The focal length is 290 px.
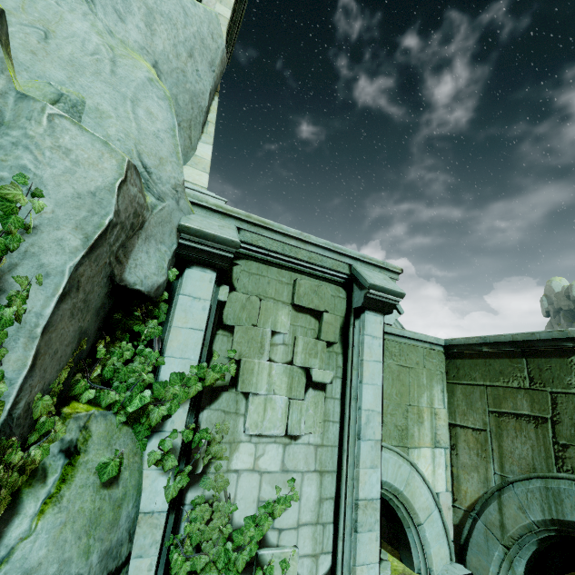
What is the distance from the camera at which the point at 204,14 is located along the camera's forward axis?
5.79 m

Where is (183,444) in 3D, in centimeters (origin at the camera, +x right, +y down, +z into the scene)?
(-143, 215, 398)

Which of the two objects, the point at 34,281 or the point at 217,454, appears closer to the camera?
the point at 34,281

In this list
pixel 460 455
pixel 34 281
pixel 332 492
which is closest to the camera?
pixel 34 281

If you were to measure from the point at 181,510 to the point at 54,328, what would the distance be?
3.22 m

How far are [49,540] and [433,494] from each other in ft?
22.2

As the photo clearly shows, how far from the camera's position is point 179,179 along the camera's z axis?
4365 mm

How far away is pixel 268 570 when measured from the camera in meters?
4.15

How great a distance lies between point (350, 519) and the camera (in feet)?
15.9

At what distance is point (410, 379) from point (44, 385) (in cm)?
672

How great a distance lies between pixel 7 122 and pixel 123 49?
2621 millimetres

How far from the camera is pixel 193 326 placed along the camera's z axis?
4323mm

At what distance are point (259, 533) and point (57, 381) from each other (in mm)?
3578

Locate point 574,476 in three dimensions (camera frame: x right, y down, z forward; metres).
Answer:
(4.75, 3.13, 4.80)

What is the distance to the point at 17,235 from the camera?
2.24 m

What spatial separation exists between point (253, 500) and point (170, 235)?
13.9 feet

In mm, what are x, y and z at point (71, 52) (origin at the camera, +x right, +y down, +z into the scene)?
(-2698, -2935, 3631)

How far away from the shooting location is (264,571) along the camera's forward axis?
4.12m

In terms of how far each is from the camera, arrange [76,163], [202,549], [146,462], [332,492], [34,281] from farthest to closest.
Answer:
[332,492], [202,549], [146,462], [76,163], [34,281]

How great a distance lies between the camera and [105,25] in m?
4.18

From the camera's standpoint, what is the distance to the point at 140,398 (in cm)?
361

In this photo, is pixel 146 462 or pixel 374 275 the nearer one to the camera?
pixel 146 462

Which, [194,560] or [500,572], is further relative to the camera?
[500,572]
